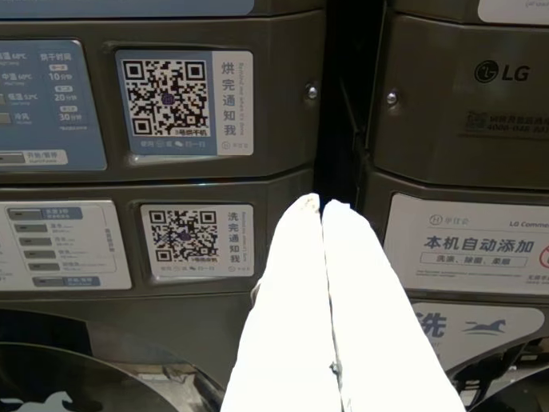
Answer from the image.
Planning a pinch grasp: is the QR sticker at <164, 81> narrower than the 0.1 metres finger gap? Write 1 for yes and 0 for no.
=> 1
